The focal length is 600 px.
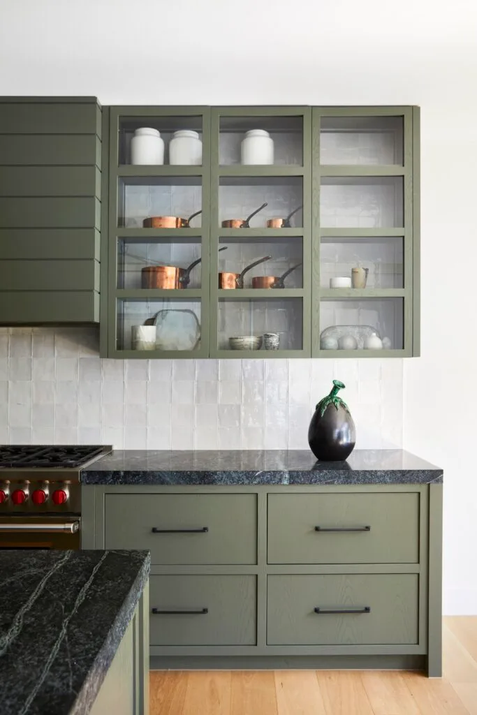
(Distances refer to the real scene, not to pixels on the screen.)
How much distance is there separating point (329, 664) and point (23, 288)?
83.0 inches

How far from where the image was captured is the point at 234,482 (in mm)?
2467

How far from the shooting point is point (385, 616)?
2469 millimetres

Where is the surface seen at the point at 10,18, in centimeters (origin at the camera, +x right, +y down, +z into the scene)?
(-80, -120, 210)

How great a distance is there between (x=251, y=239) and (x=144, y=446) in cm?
119

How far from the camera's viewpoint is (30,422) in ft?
10.2

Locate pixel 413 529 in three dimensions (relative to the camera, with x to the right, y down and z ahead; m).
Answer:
(0.73, 0.72, 2.48)

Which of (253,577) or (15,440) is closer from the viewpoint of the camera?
(253,577)

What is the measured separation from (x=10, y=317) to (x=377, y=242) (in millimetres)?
1730

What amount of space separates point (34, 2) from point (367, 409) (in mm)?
2282

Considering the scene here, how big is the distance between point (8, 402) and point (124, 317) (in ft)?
2.73

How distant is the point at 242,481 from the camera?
2.47m

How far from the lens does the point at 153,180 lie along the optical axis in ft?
9.30

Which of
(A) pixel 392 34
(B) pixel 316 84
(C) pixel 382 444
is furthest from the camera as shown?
(C) pixel 382 444

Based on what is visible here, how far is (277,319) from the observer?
2811 mm

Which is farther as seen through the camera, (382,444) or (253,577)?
(382,444)

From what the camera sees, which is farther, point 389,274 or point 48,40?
point 389,274

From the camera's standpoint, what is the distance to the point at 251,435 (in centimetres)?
310

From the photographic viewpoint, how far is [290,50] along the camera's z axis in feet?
7.57

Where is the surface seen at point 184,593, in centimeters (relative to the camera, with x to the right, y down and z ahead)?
(-22, 98, 246)

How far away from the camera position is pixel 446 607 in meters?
3.12

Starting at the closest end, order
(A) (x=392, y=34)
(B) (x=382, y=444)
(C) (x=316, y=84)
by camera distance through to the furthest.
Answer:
1. (A) (x=392, y=34)
2. (C) (x=316, y=84)
3. (B) (x=382, y=444)

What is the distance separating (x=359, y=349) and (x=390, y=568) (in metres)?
0.97
